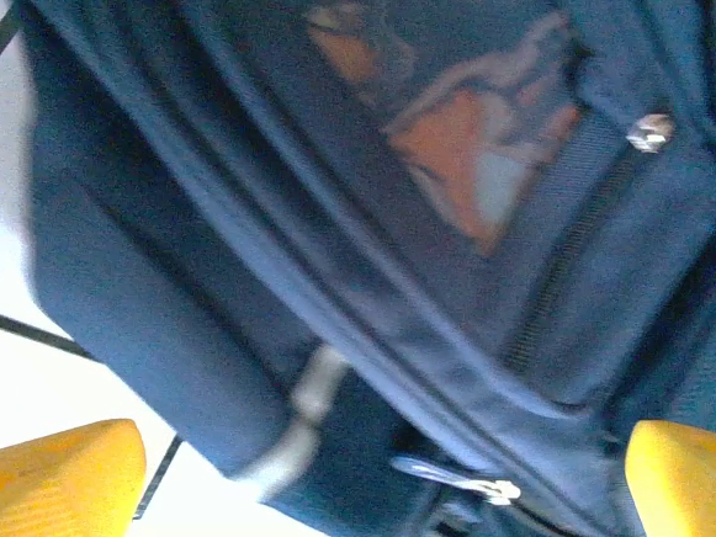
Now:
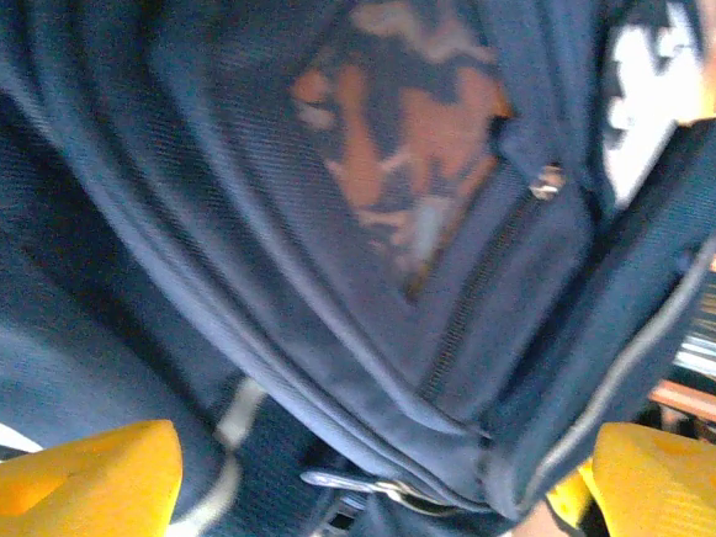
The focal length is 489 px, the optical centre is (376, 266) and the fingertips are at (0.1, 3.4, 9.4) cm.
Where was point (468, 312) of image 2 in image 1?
[562, 278]
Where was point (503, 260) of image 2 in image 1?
[604, 221]
